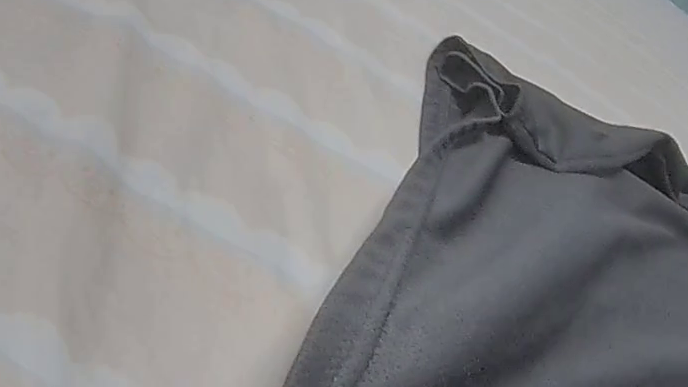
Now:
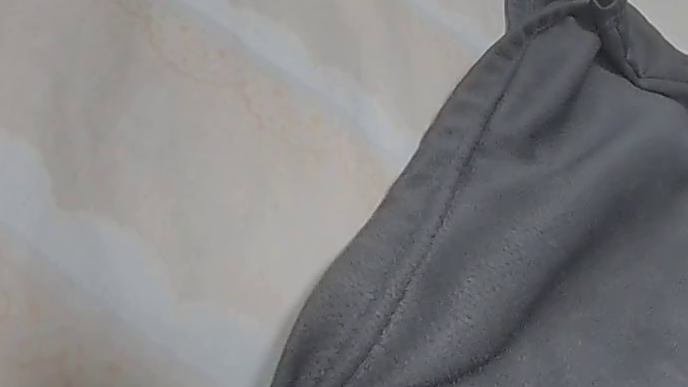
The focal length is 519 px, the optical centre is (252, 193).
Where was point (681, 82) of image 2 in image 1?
[598, 157]
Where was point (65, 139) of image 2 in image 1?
[74, 315]
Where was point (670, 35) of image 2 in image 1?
[594, 106]
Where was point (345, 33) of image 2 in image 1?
[271, 195]
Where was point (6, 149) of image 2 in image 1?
[36, 327]
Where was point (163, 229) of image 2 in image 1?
[143, 369]
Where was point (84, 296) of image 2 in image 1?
out of view
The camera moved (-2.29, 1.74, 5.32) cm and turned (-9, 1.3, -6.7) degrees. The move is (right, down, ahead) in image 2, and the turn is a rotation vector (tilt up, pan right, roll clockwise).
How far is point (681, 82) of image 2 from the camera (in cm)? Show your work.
Match in image 1: (598, 157)
Lens distortion: too large to triangulate
Depth by eye ≈ 21.8 cm
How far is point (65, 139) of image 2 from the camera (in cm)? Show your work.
Match in image 1: (74, 315)
Lens distortion: too large to triangulate
Depth by eye ≈ 10.0 cm
